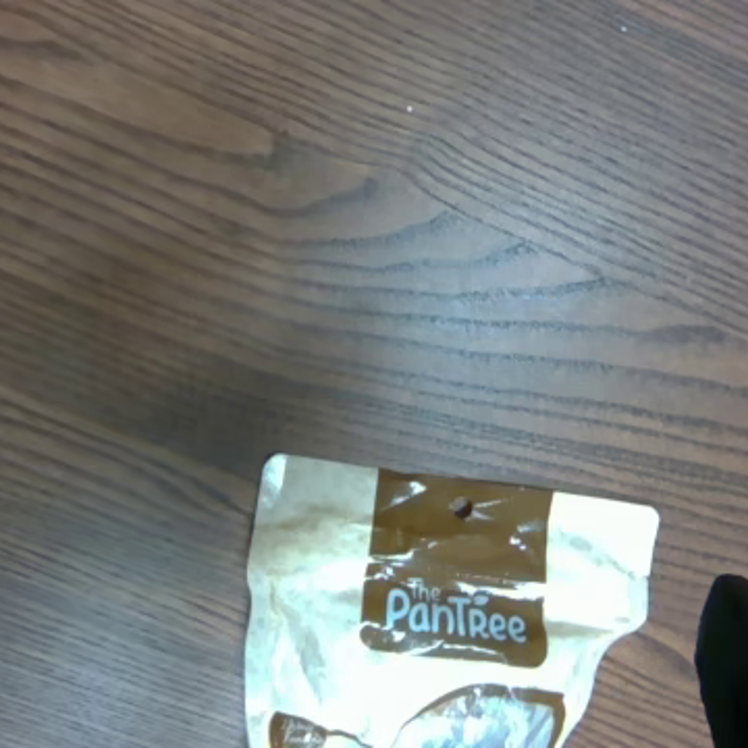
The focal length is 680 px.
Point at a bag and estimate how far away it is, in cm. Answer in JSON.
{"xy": [451, 591], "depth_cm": 26.9}
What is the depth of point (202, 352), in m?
0.25
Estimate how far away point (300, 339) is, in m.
0.25
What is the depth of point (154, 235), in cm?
24.3
